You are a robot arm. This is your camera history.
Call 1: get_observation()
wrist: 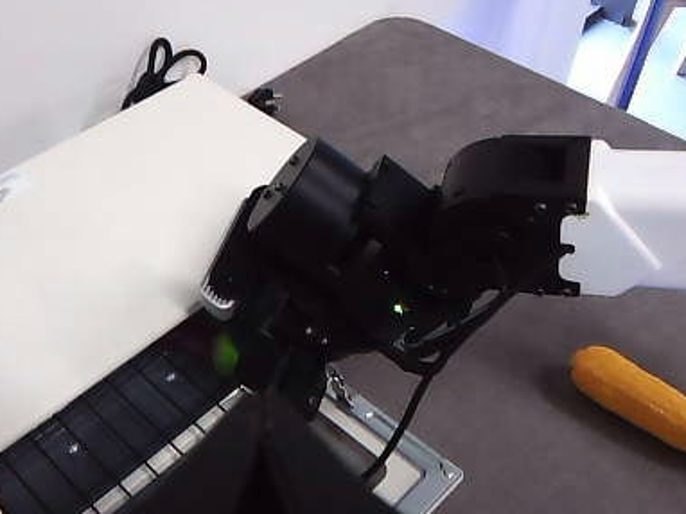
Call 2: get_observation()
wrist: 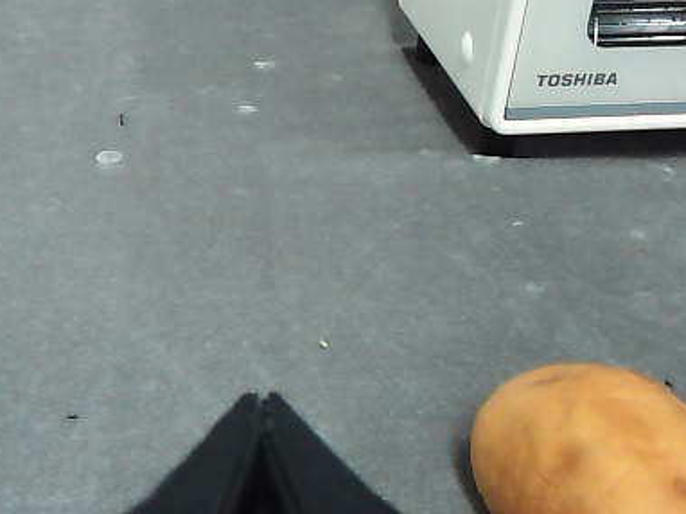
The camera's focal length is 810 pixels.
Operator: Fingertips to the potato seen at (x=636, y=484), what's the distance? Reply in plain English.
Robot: The gap from the gripper tips to the potato seen at (x=636, y=484) is around 116 mm.
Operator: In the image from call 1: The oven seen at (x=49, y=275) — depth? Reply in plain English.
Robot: The range from the camera to the oven seen at (x=49, y=275) is 544 mm.
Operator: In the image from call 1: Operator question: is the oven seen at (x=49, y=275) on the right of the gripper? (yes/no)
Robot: no
